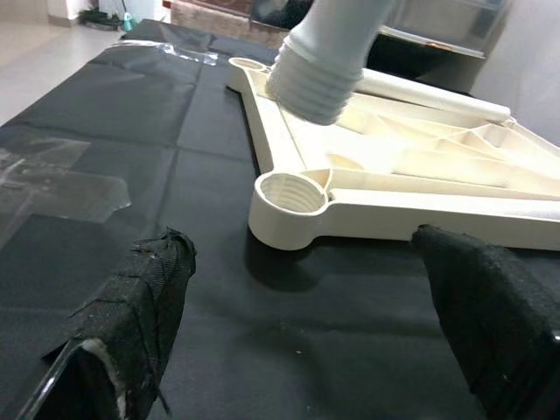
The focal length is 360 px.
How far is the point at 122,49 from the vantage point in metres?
0.531

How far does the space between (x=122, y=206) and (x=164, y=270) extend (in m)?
0.193

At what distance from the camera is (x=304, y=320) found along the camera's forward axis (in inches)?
8.09

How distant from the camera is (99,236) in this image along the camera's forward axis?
220mm

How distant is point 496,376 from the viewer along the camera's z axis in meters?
0.070

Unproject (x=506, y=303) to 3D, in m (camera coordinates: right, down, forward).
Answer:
(0.043, 0.018, 0.068)

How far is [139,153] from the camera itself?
310mm

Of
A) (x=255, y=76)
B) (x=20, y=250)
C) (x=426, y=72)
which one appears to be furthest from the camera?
(x=426, y=72)

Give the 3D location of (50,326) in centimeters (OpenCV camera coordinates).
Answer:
(-10.9, 5.5, 16.6)

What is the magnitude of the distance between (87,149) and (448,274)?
0.984 ft

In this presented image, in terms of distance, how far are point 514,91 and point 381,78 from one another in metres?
0.529

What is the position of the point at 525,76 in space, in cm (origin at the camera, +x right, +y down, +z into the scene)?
(54.5, -30.2, 79.0)

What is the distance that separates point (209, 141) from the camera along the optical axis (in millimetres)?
361

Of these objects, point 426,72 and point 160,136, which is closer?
point 160,136

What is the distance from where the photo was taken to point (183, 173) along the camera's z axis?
0.301m

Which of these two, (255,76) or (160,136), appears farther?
(255,76)

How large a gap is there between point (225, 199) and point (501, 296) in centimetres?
23.5

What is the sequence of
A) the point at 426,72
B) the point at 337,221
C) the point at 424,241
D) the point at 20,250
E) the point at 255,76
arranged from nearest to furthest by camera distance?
1. the point at 424,241
2. the point at 20,250
3. the point at 337,221
4. the point at 255,76
5. the point at 426,72

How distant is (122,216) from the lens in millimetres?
240

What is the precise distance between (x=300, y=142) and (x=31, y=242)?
22.6 centimetres

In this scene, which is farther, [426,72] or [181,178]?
[426,72]

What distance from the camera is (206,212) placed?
0.875 feet

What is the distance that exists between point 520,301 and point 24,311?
7.87 inches
